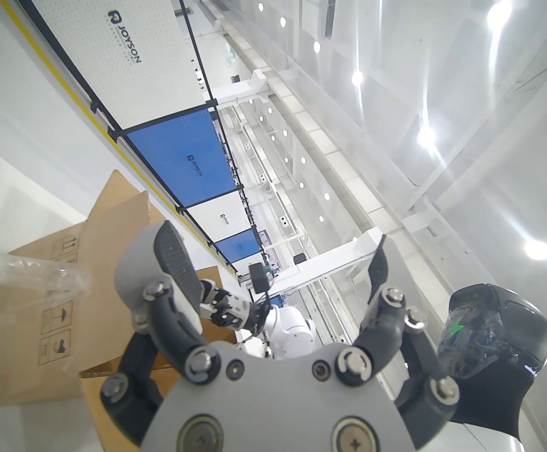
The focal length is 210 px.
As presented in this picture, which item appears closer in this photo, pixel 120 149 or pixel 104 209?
pixel 104 209

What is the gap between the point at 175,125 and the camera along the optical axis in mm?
2264

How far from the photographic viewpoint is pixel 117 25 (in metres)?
1.45

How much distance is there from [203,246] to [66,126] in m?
2.87

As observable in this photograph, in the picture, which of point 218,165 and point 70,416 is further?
point 218,165

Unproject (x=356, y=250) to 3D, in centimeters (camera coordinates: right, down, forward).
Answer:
(217.6, 67.5, 568.1)

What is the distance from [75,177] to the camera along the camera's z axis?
1385 millimetres

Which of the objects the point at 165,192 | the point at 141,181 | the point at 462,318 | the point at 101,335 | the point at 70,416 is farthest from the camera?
the point at 165,192

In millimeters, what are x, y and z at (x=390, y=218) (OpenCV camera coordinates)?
(3094, -215, 5594)

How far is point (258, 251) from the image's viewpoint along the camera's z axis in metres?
5.84

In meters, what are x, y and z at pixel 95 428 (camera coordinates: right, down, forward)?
(-0.199, 0.220, 0.194)

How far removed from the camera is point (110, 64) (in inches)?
64.06

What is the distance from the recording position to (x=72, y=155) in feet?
4.64

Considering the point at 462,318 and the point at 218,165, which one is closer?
the point at 462,318

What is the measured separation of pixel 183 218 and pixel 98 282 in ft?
11.20

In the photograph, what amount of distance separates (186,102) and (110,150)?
0.91 metres

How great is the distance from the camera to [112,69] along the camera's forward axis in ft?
5.43

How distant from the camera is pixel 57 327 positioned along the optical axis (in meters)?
0.24

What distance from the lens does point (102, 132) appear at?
74.40 inches

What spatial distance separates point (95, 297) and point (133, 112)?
2471 millimetres

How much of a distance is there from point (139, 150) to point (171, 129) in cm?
44.6

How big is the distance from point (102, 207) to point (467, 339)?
2.347 ft

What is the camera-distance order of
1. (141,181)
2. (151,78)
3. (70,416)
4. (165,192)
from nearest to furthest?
(70,416) → (151,78) → (141,181) → (165,192)
